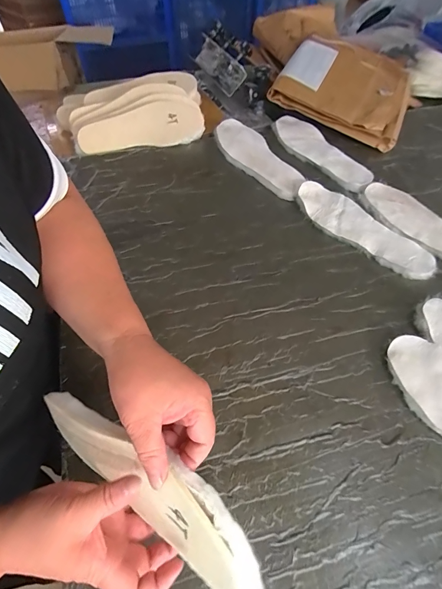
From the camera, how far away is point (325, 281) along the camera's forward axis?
20.50 inches

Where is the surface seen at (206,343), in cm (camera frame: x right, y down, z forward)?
(-2.0, 6.8, 45.1)

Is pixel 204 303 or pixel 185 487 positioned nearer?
pixel 185 487

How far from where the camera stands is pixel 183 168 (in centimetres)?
67.1

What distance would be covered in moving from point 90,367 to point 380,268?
0.467 m

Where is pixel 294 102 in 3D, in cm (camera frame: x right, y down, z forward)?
(15.9, -41.2, 71.0)

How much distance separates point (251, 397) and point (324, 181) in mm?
478

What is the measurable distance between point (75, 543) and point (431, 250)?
60.8cm

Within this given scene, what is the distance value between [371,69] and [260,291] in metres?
0.731

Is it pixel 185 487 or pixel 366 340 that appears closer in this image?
pixel 185 487

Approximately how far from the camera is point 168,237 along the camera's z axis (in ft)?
1.896

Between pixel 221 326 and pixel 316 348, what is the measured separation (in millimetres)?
135

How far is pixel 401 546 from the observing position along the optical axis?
0.329 metres

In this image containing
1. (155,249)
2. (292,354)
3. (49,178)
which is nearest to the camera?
(49,178)

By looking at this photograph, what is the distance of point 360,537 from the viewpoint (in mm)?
332

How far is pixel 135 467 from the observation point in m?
0.280

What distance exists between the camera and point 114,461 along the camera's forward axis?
0.991 ft

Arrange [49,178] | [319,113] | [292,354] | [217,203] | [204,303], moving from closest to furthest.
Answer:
1. [49,178]
2. [292,354]
3. [204,303]
4. [217,203]
5. [319,113]

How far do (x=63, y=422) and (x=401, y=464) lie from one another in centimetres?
37.5

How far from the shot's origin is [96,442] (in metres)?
0.302

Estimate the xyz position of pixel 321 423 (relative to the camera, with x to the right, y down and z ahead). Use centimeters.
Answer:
(12.1, 15.6, 39.7)

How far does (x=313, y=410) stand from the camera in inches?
15.98

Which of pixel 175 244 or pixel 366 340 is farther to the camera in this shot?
pixel 175 244
